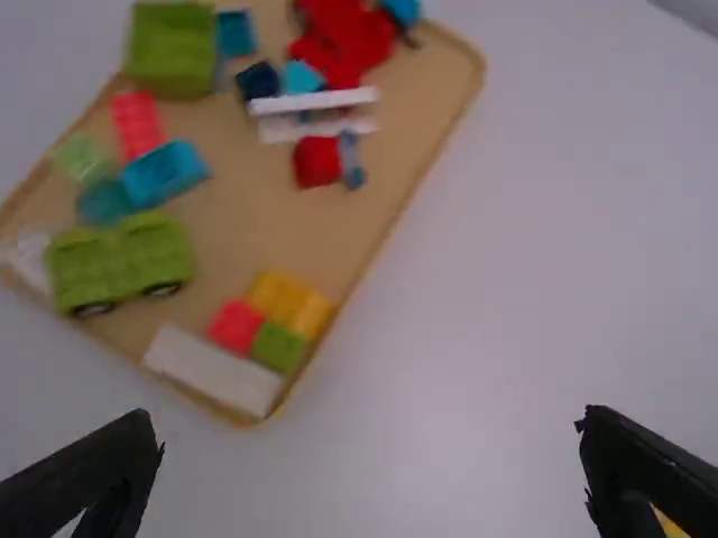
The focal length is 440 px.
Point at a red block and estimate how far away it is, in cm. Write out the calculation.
Pixel: (236, 327)
Edge pixels: (225, 349), (248, 302)
Size in pixels = √((248 − 225)² + (349 − 302)²) = 52 px
True size ≈ 3.8 cm
Depth = focal length × true size ÷ size in pixels = 440 × 3.8 ÷ 52 = 32.2 cm
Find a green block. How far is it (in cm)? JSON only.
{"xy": [278, 349], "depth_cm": 31.3}
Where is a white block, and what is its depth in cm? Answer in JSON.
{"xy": [213, 370], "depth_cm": 31.6}
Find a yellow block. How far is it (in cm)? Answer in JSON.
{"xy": [293, 304], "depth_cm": 32.6}
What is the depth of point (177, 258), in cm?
32.6
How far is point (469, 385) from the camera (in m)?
0.343
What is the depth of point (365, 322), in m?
0.347
